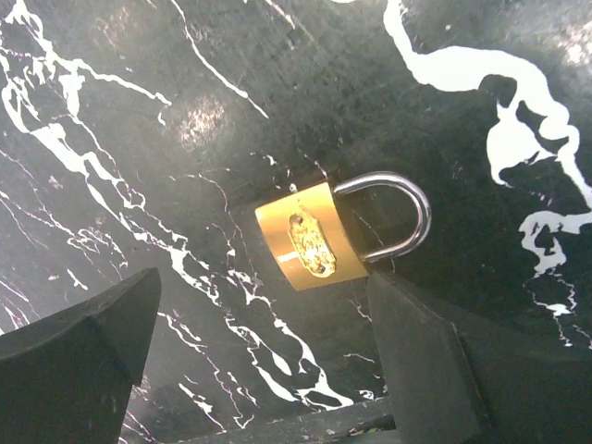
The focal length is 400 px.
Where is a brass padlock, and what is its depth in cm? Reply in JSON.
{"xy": [319, 259], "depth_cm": 14.0}
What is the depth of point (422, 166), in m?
0.126
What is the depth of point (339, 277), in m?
0.142
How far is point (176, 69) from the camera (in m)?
0.141
